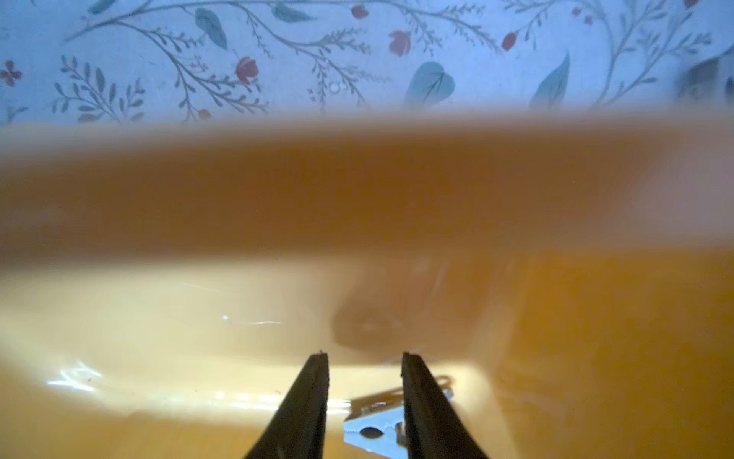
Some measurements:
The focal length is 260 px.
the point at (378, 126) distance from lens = 12.9 centimetres
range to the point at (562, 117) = 12.5 centimetres
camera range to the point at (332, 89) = 13.0 centimetres
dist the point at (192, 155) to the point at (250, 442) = 14.0 centimetres
